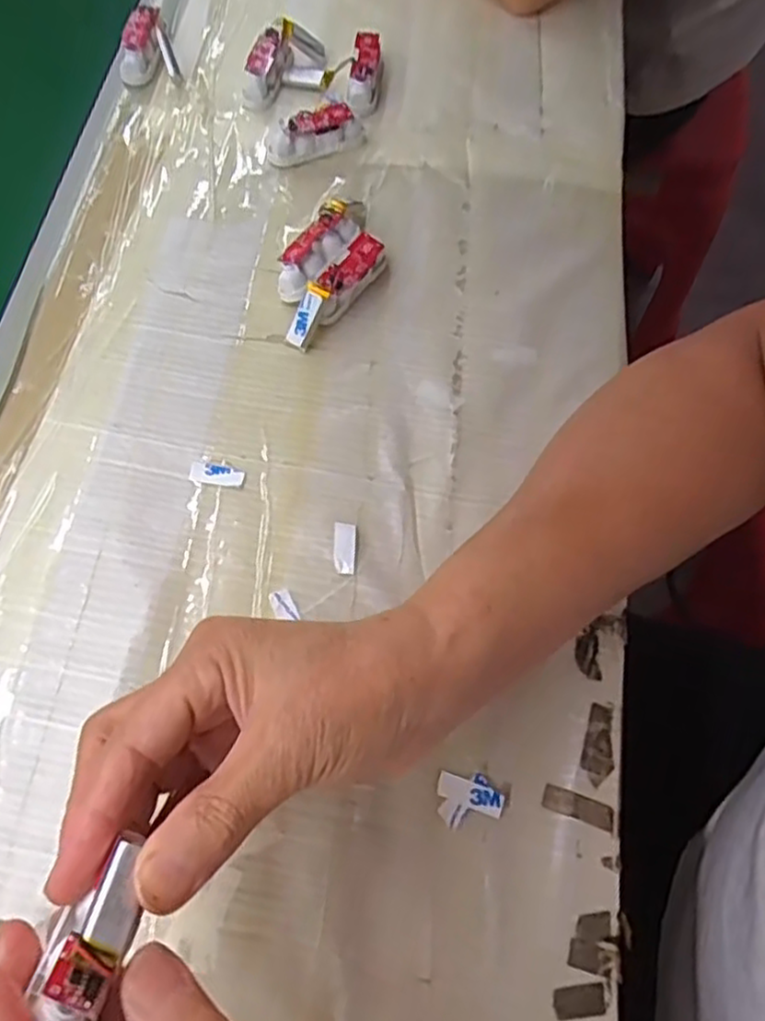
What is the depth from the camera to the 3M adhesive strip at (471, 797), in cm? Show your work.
Edges: (437, 781), (505, 800)
Real span across the line of sight ≈ 2.9 cm
Span in pixels = √((505 − 437)² + (800 − 781)²) = 71 px
Focal length ≈ 710 px
Distance = focal length × real span / span in pixels = 710 × 2.9 / 71 = 29.0 cm
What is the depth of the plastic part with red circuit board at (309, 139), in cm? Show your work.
Edges: (266, 157), (363, 126)
Real span across the line of sight ≈ 6.3 cm
Span in pixels = √((363 − 266)² + (157 − 126)²) = 102 px
Distance = focal length × real span / span in pixels = 710 × 6.3 / 102 = 43.9 cm
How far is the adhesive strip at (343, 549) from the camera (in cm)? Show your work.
Edges: (345, 523), (344, 575)
Real span across the line of sight ≈ 2.5 cm
Span in pixels = √((345 − 344)² + (575 − 523)²) = 52 px
Distance = focal length × real span / span in pixels = 710 × 2.5 / 52 = 34.1 cm
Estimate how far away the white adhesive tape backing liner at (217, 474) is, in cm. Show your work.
Edges: (189, 471), (245, 477)
Real span across the line of sight ≈ 2.8 cm
Span in pixels = √((245 − 189)² + (477 − 471)²) = 56 px
Distance = focal length × real span / span in pixels = 710 × 2.8 / 56 = 35.5 cm
